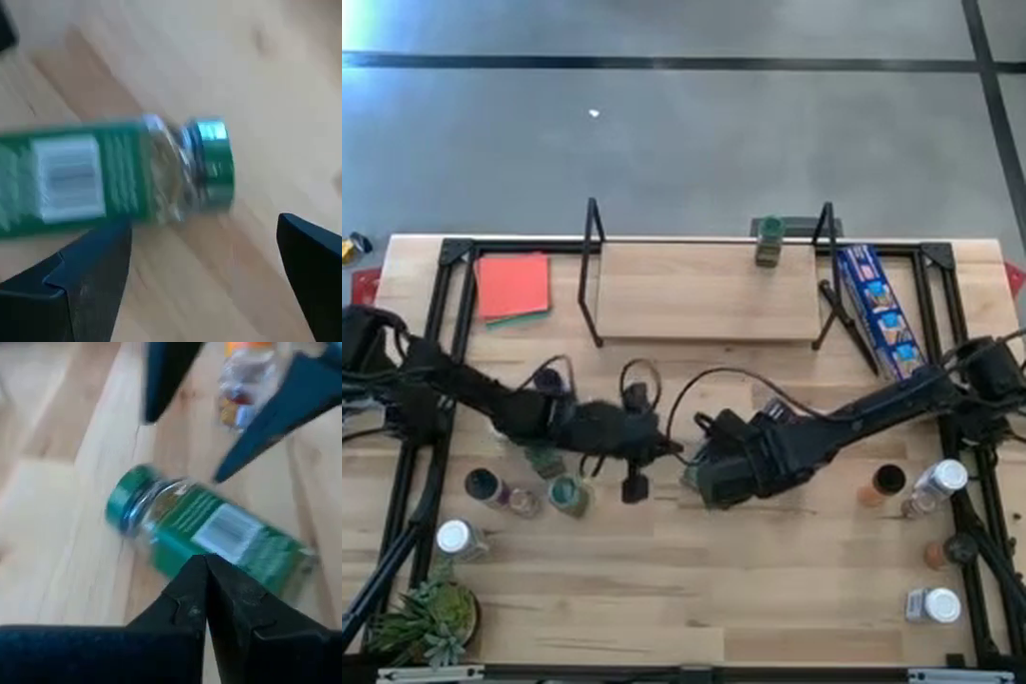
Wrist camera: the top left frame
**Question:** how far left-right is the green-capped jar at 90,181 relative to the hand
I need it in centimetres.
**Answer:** left 4.3 cm

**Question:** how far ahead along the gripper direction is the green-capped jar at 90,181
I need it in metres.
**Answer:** 0.012 m

